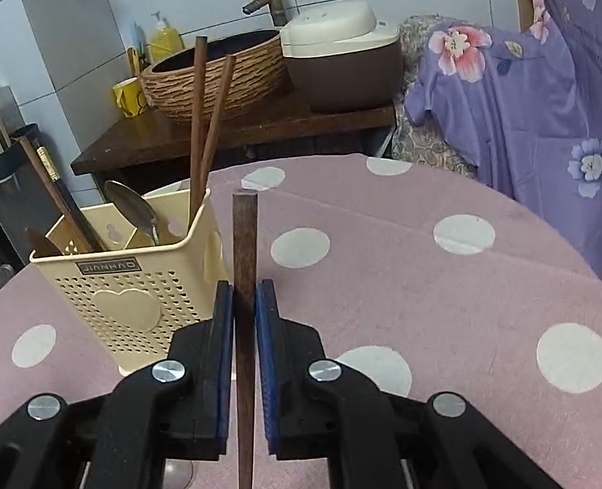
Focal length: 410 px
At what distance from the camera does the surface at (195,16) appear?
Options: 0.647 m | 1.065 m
1.065 m

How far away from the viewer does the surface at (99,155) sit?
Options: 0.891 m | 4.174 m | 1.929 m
0.891 m

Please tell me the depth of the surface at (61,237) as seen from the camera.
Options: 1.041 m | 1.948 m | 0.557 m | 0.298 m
0.298 m

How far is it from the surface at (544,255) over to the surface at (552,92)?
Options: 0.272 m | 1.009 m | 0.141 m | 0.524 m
0.524 m

